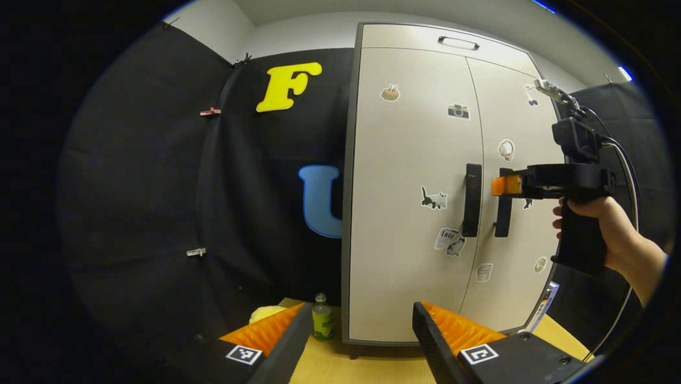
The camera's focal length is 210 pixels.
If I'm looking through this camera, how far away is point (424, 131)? Depth: 14.1in.
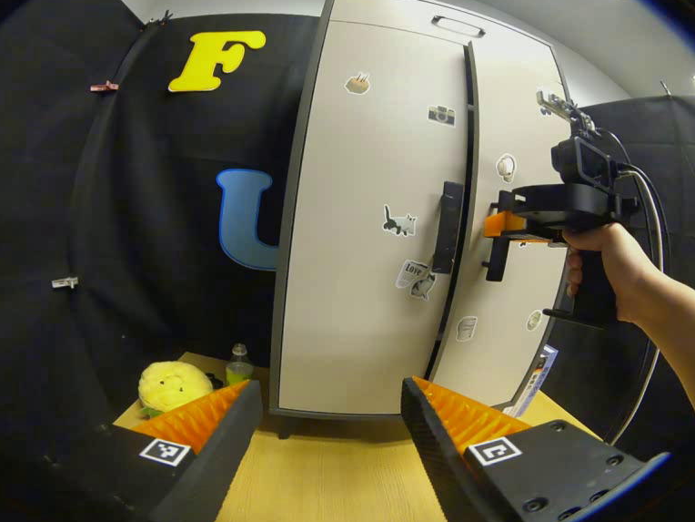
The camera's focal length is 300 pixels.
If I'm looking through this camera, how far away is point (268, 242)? Depth: 30.9in.
